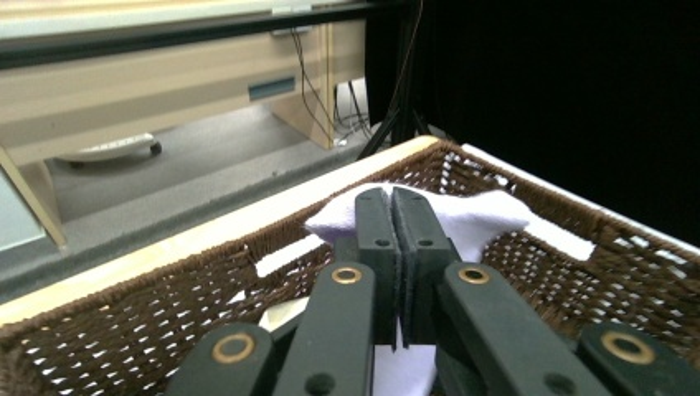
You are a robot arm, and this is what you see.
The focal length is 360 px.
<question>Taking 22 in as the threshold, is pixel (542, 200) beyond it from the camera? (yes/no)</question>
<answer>No</answer>
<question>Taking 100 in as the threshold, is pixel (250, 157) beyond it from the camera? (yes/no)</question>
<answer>No</answer>
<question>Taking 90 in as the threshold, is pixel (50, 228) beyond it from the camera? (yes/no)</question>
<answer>No</answer>
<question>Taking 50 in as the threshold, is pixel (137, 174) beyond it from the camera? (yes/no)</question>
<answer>Yes</answer>
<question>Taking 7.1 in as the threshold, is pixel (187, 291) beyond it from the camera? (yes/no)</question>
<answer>Yes</answer>
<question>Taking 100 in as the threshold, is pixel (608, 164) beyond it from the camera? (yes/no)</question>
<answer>No</answer>
